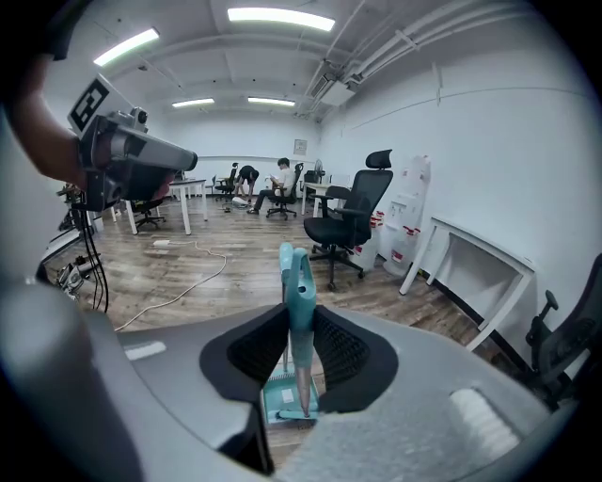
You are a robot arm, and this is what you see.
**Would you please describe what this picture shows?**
A wide-angle view from a gripper shows a teal-handled tool held between black fingers in a white-walled office with desks, chairs and a couple of people in the background.

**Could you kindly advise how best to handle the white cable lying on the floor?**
Step over it, avoid snagging it

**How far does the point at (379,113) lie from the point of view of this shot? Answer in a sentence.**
From the lens, the point at (379,113) is about 1.7 m away.

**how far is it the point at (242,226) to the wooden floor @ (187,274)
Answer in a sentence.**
A string stretched from the point at (242,226) to the wooden floor @ (187,274) would measure 1.3 m.

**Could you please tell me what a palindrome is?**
A palindrome is a word or phrase that reads the same forwards and backwards.

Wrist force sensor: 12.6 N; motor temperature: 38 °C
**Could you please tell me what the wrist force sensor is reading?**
The wrist force sensor is reading 12.6 N.

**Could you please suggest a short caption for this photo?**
Gripper at work in an office

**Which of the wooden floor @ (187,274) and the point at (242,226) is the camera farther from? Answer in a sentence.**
When the wooden floor @ (187,274) and the point at (242,226) are compared by camera distance, the farther is the point at (242,226).

